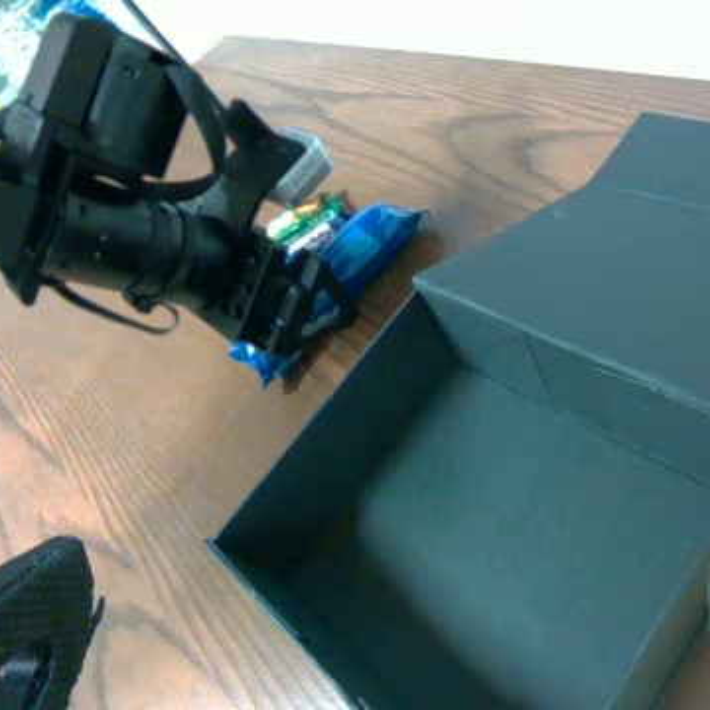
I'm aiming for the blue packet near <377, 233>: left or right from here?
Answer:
left
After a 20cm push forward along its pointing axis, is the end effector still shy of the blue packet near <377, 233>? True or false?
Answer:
true
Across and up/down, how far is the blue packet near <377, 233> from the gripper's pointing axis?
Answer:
1.3cm to the left; 4.8cm down
